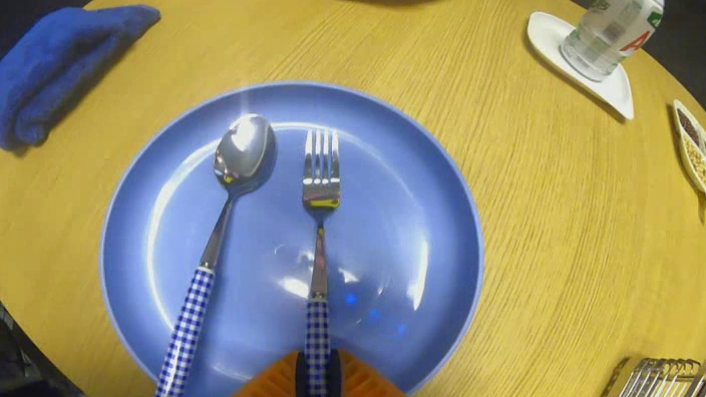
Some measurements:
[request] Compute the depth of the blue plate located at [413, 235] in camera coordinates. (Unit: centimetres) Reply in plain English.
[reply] 18.3 centimetres or so.
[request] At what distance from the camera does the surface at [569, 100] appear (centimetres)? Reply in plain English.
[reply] It's roughly 24.9 centimetres from the lens.
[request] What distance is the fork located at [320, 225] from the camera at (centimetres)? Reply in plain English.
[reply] 18.1 centimetres from the camera.
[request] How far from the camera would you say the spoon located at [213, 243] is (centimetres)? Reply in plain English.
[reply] 16.5 centimetres or so.
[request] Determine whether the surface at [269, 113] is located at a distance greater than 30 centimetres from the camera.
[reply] no
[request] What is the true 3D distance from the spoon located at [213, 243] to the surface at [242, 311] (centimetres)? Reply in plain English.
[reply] Roughly 4.6 centimetres.
